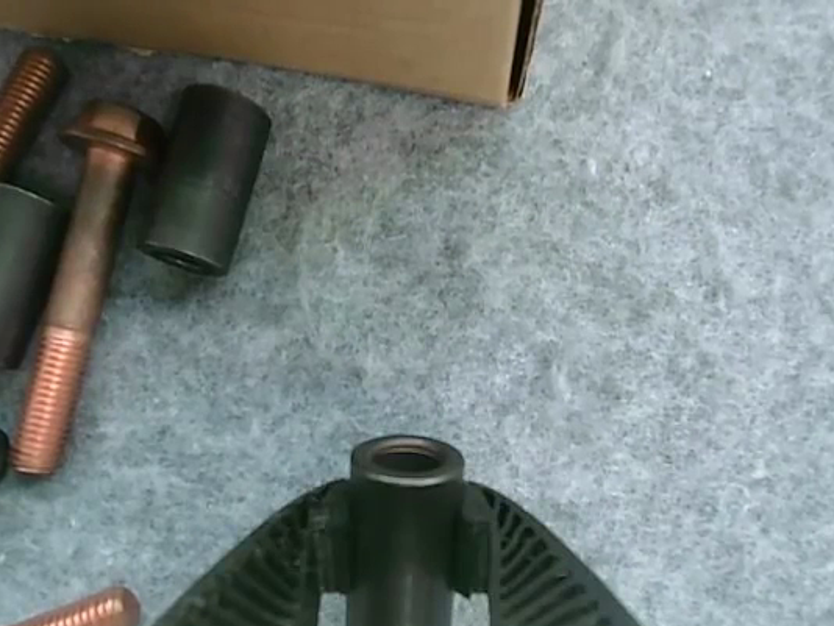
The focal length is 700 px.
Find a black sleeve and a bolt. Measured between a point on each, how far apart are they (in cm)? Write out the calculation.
Black sleeve: at (400, 611), depth ≈ 11.7 cm
Bolt: at (77, 281), depth ≈ 14.4 cm
Offset across the image ≈ 9.0 cm
Depth offset = 14.4 - 11.7 = 2.7 cm
Straight-line distance = √(offset across the image² + depth offset²) = √(9.0² + 2.7²) = 9.4 cm
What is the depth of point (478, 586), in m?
0.114
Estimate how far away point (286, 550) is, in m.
0.106
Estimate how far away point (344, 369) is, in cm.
15.1
